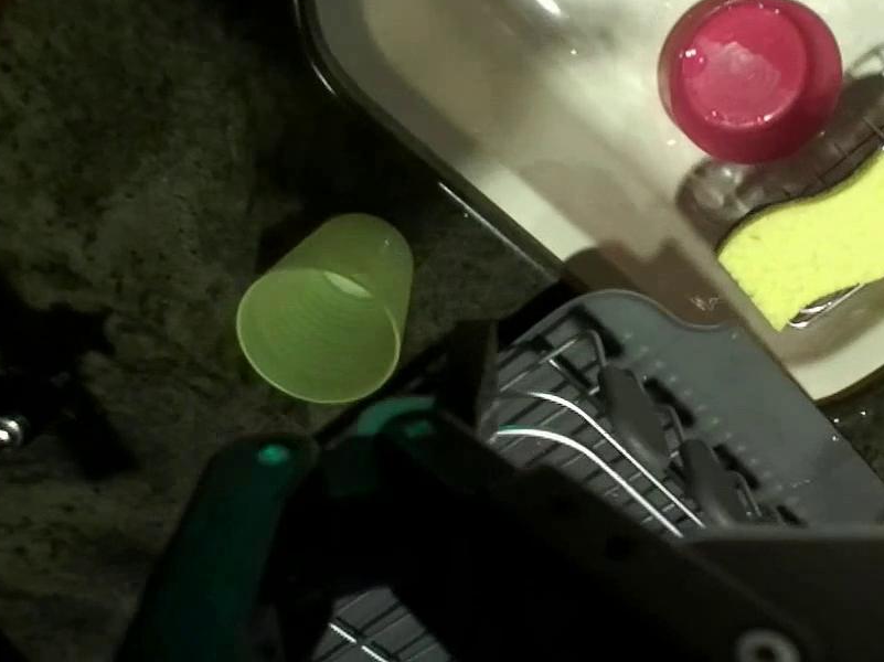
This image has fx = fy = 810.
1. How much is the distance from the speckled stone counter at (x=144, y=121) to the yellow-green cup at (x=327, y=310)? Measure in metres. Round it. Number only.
0.15
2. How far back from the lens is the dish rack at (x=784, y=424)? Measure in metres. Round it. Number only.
0.46
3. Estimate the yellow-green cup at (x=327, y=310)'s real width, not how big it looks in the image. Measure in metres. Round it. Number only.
0.10
